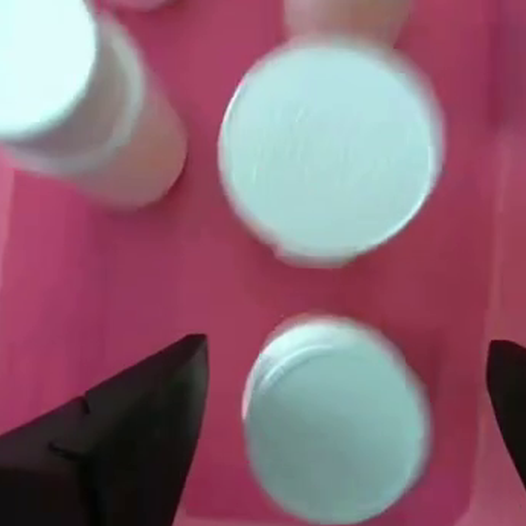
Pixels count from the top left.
From where the picture was taken, the white cap at (336,418) is about 9 cm away.
